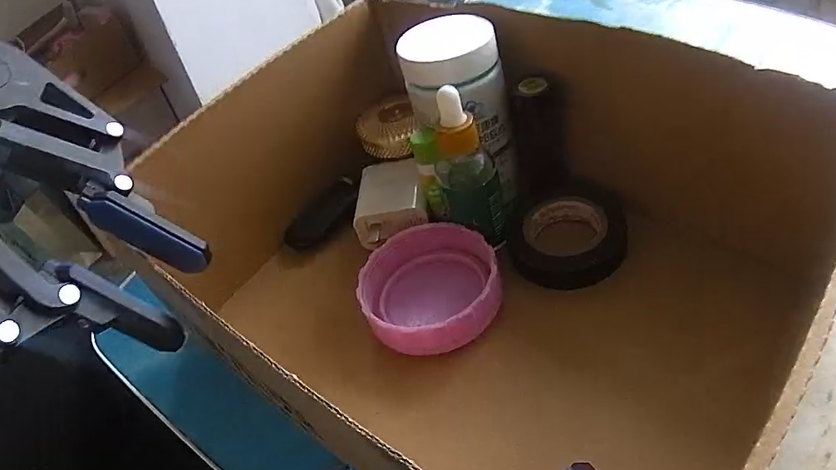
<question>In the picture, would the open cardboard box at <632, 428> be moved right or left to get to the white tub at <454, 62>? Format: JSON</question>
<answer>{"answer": "left"}</answer>
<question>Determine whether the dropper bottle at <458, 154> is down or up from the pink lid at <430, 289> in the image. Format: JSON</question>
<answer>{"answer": "up"}</answer>
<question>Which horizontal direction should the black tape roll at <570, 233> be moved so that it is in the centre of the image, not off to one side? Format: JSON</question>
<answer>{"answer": "left"}</answer>
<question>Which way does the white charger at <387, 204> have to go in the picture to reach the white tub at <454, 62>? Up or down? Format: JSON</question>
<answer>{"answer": "up"}</answer>
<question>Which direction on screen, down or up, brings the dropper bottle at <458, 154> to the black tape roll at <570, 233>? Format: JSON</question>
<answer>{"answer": "down"}</answer>
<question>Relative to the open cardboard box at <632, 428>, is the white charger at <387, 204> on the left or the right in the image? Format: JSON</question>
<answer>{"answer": "left"}</answer>
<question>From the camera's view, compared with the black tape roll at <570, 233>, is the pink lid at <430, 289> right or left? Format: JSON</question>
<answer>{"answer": "left"}</answer>
